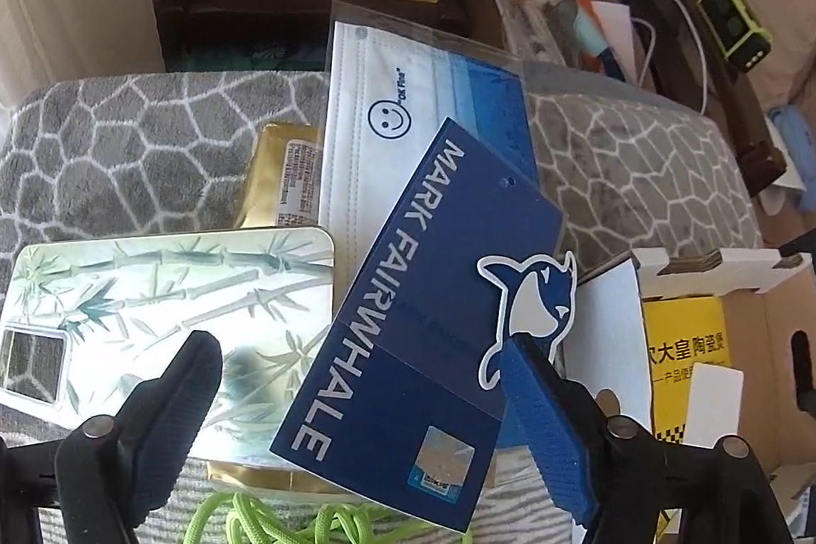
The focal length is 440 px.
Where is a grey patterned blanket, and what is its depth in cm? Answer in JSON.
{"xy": [115, 149], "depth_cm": 19.9}
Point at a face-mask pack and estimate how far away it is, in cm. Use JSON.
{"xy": [405, 120], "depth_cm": 17.1}
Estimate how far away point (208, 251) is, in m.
0.142
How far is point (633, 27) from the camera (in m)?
0.639
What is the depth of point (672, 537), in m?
0.155
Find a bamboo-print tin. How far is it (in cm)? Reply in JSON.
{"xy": [165, 320], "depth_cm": 13.3}
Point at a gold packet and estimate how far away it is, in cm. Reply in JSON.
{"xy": [278, 174], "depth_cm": 15.9}
